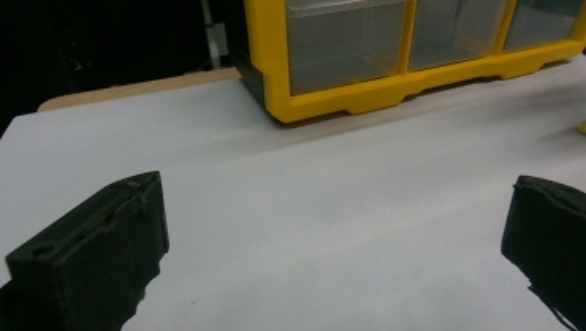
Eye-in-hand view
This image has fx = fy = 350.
The camera sees the point at column 86, row 62 at a depth of 146 cm.
Between the point at column 330, row 236 and the point at column 19, row 159, the one that comes first in depth is the point at column 330, row 236.
Measured from the camera, the point at column 38, row 75 is 118 cm away.
In this photo, of the point at column 57, row 149 and the point at column 257, row 265, the one closer to the camera is the point at column 257, row 265.
From the point at column 57, row 149 to the point at column 301, row 94 it is 21 cm.
